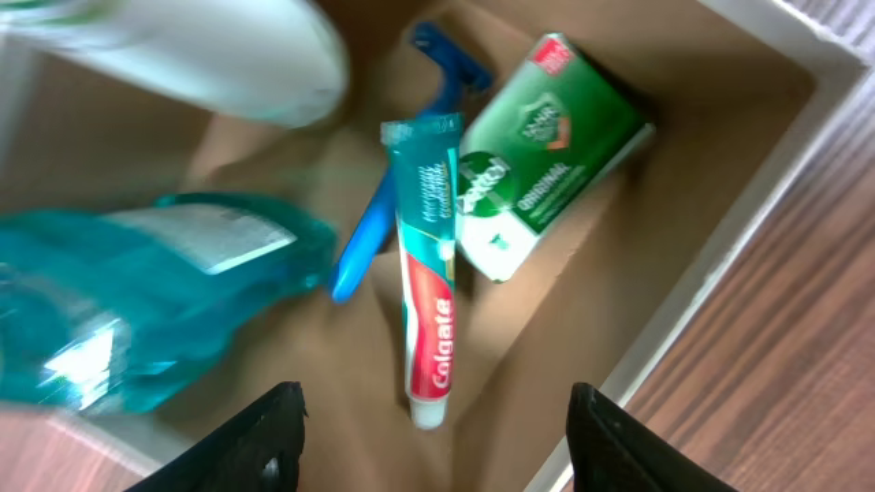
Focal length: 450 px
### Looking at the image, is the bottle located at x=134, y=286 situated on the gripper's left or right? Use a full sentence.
From the hand's current position, the bottle located at x=134, y=286 is to the left.

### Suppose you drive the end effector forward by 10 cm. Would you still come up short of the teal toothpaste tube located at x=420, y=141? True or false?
false

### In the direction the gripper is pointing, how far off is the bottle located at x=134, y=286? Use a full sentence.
Along the tool axis, the bottle located at x=134, y=286 sits beyond the tool tip by 12 mm.

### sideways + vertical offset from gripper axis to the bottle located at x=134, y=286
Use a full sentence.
Aligning the claw with the bottle located at x=134, y=286 in the end effector's frame takes 66 mm left and 22 mm up.

